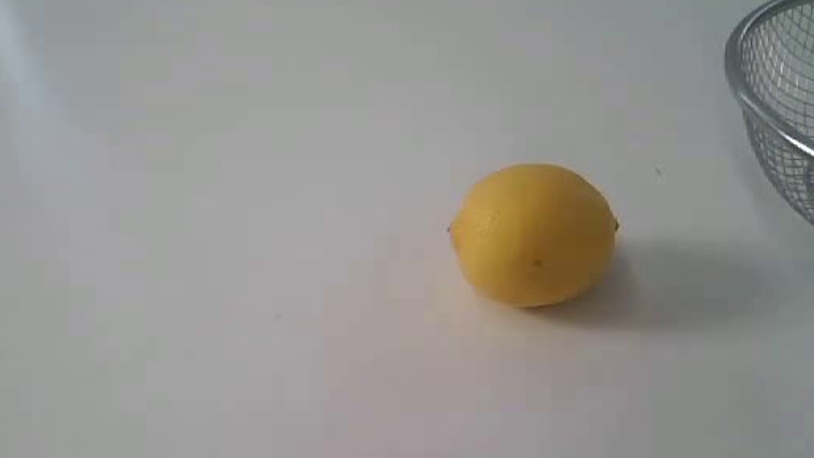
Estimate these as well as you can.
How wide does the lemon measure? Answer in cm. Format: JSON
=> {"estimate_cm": 6.0}
